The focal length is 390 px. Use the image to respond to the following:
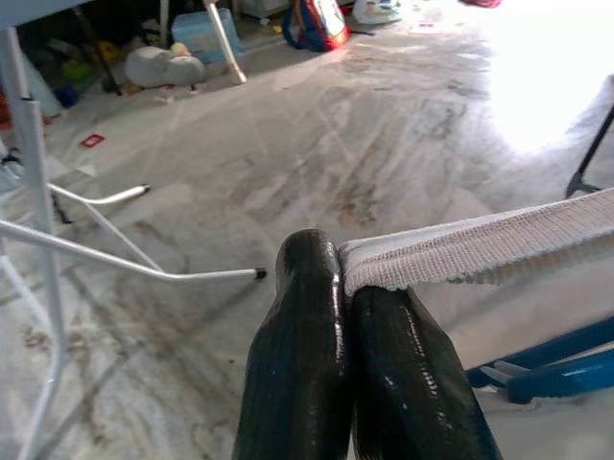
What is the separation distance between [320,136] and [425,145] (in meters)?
0.348

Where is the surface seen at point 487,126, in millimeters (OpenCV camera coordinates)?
(583, -345, 1289)

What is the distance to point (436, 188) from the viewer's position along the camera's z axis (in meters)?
1.113

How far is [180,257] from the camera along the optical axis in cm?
101.6

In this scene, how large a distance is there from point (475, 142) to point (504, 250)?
130.2cm

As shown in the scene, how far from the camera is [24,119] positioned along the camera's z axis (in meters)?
0.530

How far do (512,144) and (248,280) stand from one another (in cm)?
91.7

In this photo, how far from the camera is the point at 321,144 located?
1.301 meters

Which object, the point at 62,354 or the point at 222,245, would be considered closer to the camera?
the point at 62,354

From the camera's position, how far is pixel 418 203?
1.076 meters

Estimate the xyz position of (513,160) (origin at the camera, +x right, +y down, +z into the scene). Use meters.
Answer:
(0.605, -0.207, 1.164)

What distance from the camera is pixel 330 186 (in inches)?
45.32

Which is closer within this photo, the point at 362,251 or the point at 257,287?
the point at 362,251

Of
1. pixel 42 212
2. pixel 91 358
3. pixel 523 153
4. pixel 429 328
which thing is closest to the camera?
pixel 429 328

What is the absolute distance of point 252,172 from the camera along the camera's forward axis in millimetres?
1230

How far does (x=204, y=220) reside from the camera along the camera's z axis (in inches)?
43.36

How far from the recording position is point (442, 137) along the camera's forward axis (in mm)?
1271

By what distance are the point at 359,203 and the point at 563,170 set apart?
600 millimetres

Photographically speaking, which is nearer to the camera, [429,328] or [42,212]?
[429,328]

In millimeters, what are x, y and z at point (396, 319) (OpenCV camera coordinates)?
(14, 15, 63)

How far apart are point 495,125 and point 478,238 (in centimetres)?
139.4

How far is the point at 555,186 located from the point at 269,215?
0.803 m

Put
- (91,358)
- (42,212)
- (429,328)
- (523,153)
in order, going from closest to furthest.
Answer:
(429,328) → (42,212) → (91,358) → (523,153)
